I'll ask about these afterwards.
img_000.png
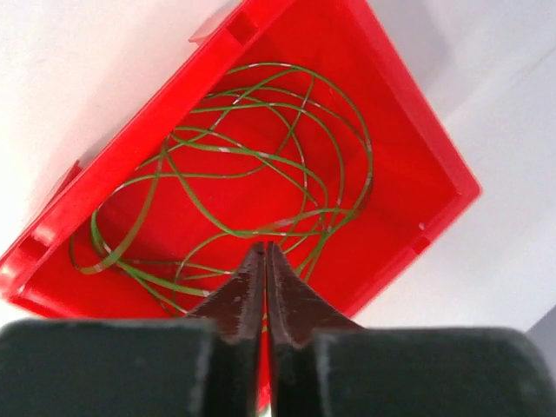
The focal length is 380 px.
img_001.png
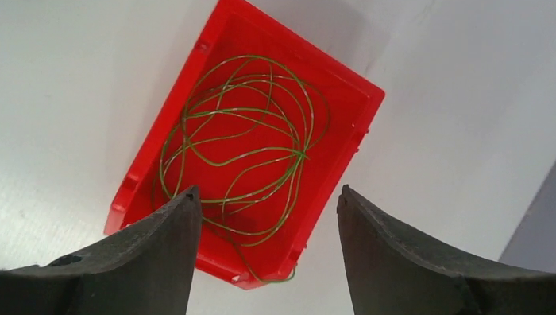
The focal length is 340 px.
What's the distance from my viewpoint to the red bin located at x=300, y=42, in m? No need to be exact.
0.20 m.
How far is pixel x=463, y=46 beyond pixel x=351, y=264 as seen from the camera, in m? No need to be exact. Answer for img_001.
0.19 m.
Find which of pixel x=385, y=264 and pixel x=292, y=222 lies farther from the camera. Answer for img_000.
Pixel x=292, y=222.
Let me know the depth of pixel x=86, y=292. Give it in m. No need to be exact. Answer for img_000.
0.17 m.
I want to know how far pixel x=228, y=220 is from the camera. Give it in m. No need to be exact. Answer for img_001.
0.29 m.
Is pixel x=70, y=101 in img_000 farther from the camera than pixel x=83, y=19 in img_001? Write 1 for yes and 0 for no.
0
